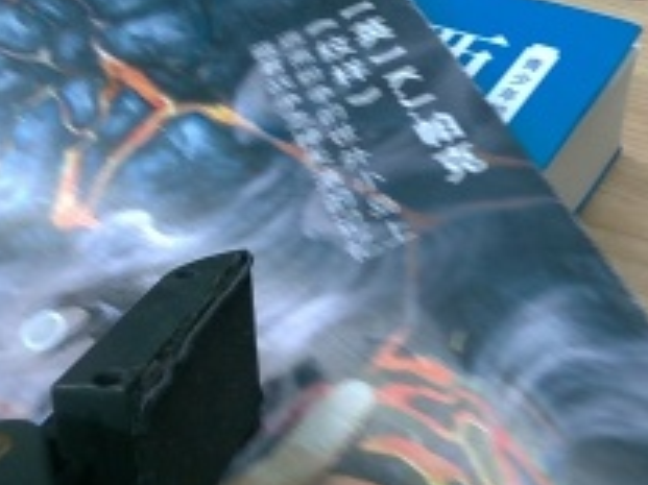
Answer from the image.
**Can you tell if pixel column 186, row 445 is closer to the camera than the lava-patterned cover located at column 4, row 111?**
Yes.

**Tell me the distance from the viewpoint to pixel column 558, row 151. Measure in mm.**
128 millimeters.

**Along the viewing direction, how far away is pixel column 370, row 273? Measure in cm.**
9.6 centimeters.

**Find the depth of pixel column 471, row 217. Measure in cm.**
9.7 centimeters.

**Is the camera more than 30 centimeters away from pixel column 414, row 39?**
No.

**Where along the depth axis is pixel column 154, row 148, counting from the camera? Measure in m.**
0.127 meters.

